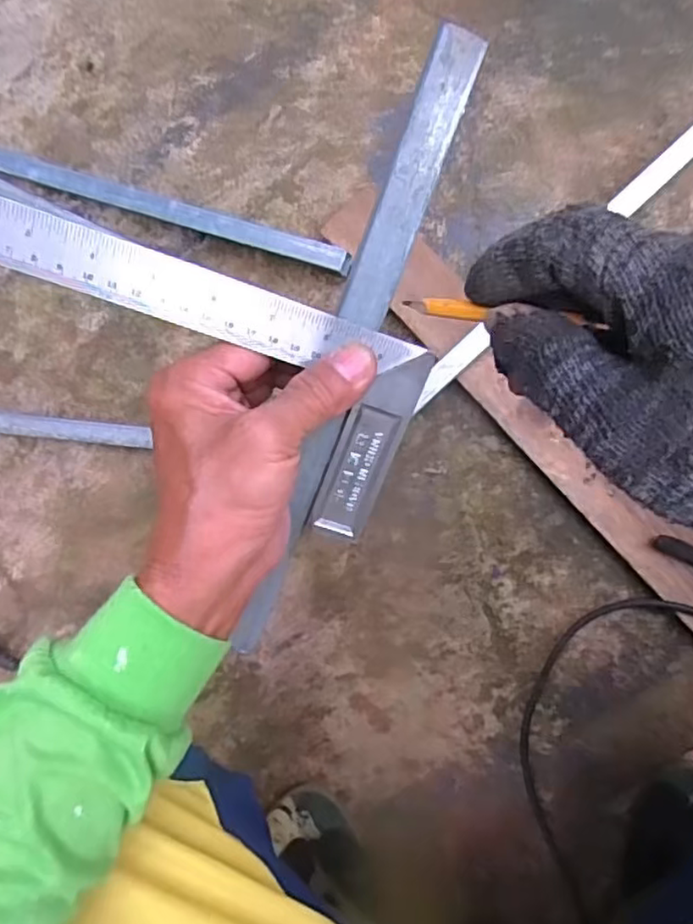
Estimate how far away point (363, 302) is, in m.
0.291
